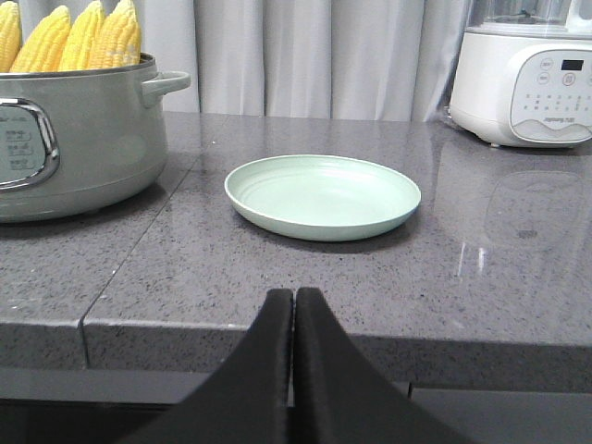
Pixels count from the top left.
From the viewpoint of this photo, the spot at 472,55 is 728 mm away.
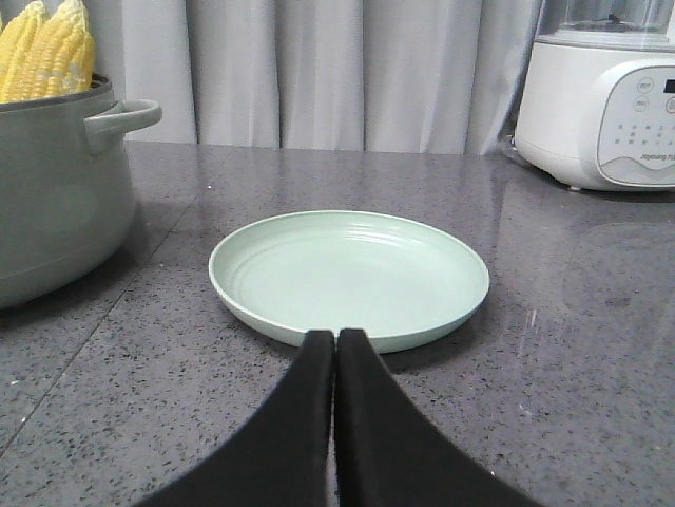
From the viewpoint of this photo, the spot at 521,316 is 371 mm away.
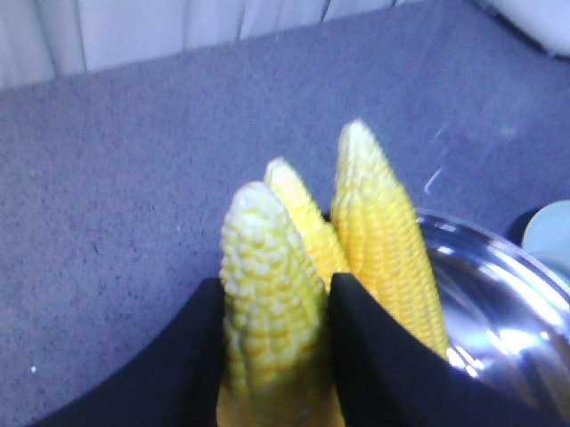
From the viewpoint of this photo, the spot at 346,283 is 109 mm away.
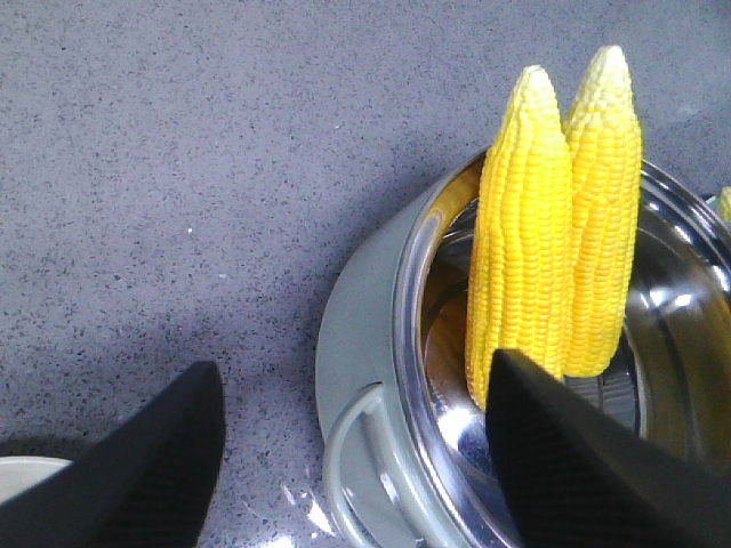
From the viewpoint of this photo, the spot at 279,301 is 367 mm away.
